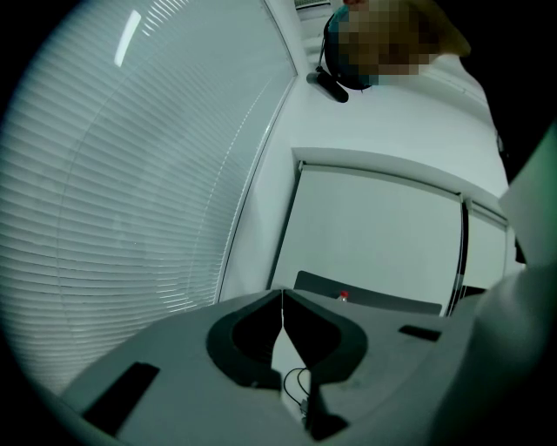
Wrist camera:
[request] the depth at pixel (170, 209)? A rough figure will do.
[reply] ~299 mm.
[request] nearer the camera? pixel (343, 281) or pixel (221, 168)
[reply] Pixel (221, 168).
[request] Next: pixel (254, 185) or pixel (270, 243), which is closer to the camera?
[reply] Pixel (254, 185).
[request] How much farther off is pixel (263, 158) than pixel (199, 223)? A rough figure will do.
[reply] ~184 mm.
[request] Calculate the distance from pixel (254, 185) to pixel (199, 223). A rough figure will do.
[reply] ~288 mm.
